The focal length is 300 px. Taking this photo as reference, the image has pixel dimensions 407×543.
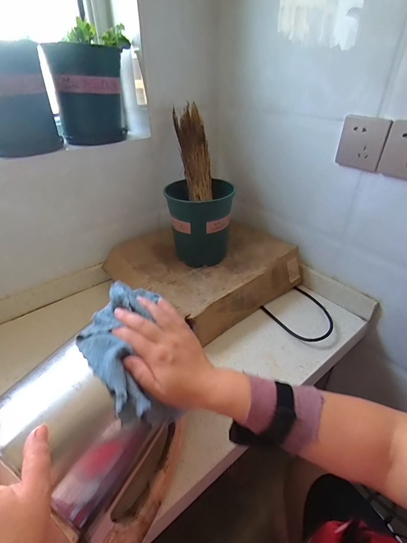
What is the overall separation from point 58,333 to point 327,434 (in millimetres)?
565

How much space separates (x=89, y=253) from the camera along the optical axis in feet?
2.462

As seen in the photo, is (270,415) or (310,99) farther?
(310,99)

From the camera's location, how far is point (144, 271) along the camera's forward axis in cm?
70.8

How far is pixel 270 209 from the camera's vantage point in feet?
2.606

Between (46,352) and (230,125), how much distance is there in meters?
0.695

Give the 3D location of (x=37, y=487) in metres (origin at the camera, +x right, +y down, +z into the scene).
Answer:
(-0.143, 0.185, 0.254)

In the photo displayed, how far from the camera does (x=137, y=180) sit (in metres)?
0.762

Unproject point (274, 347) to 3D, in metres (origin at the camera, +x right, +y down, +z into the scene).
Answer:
(0.146, 0.157, 0.611)

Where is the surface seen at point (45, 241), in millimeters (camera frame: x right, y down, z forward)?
(-370, -69, 693)

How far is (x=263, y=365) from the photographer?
0.579m

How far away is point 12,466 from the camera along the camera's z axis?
10.83 inches

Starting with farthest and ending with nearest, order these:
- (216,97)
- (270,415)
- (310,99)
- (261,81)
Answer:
1. (216,97)
2. (261,81)
3. (310,99)
4. (270,415)

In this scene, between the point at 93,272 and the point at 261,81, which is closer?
the point at 261,81

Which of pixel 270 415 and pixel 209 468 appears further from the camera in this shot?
pixel 209 468

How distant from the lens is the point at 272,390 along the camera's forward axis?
14.48 inches

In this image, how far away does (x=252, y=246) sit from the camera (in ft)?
2.565

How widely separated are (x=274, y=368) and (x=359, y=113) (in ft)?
1.650

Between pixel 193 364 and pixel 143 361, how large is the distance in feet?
0.204

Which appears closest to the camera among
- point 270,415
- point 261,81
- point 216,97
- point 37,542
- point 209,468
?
point 37,542

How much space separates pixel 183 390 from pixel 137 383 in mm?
57

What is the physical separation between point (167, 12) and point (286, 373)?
0.770 meters

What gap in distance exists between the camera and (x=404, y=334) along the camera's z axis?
63.9 cm
